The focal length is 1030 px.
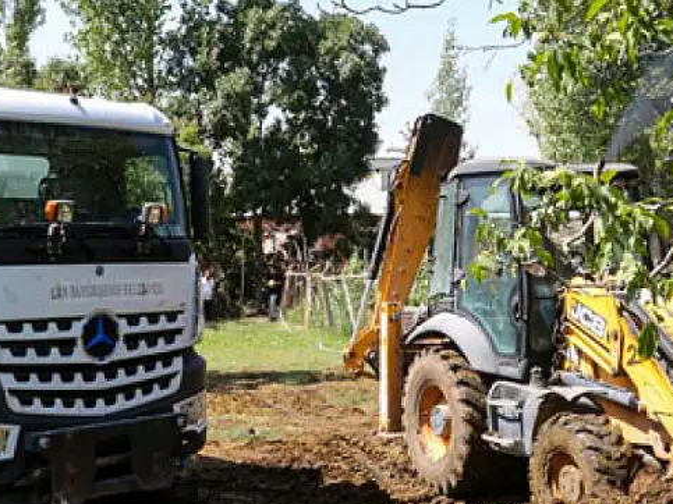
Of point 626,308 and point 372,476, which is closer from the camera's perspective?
point 626,308

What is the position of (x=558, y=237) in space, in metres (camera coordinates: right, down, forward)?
(1.27, -0.08, 5.82)

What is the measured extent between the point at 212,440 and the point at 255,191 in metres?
18.7

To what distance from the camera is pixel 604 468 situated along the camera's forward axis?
5.92 m

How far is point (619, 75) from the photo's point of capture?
5864mm

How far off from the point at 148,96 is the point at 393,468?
22136 mm

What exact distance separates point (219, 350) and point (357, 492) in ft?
41.0

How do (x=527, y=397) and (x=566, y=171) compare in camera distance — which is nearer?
(x=566, y=171)

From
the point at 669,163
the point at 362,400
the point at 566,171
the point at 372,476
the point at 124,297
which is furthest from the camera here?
the point at 362,400

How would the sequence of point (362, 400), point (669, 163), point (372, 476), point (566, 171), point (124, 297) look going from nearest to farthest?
1. point (566, 171)
2. point (669, 163)
3. point (124, 297)
4. point (372, 476)
5. point (362, 400)

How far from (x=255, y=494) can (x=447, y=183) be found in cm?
280

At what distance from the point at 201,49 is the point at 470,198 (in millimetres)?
22602

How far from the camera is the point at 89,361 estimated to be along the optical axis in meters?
6.62

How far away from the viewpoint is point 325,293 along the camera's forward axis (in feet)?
75.8

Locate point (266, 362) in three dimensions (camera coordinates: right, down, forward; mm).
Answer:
(-1179, 1912, 18050)

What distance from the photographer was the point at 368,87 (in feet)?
97.2

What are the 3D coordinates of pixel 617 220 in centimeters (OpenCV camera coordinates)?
(120, -13, 432)

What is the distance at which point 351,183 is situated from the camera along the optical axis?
97.1ft

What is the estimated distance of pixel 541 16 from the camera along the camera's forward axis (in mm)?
5573

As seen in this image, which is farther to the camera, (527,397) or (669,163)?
(527,397)

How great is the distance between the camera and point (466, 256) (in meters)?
7.74

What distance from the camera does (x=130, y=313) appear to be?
6.80 metres

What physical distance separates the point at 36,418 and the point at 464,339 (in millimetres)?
2990
